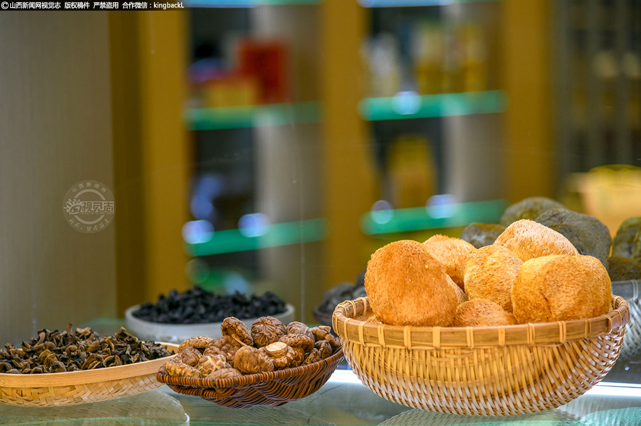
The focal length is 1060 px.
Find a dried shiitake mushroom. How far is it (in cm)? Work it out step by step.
Location: (252, 361)
Edges: (234, 356), (273, 365)
Apparent size = sqrt((273 - 234)^2 + (365 - 356)^2) = 40 px
True size ≈ 3.8 cm
Depth = focal length * true size / apparent size = 1060 * 3.8 / 40 = 100.7 cm
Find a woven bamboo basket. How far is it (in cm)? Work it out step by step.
Location: (481, 360)
Edges: (347, 360), (614, 360)
Apparent size = 614 - 347 = 267 px
True size ≈ 24.7 cm
Depth = focal length * true size / apparent size = 1060 * 24.7 / 267 = 98.1 cm
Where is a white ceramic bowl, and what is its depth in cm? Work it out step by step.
Location: (185, 329)
Edges: (127, 329), (292, 320)
Apparent size = sqrt((292 - 127)^2 + (329 - 320)^2) = 165 px
True size ≈ 20.4 cm
Depth = focal length * true size / apparent size = 1060 * 20.4 / 165 = 131.1 cm
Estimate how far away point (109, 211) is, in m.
1.454
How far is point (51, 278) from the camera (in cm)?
139.6
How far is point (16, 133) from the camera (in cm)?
135.0
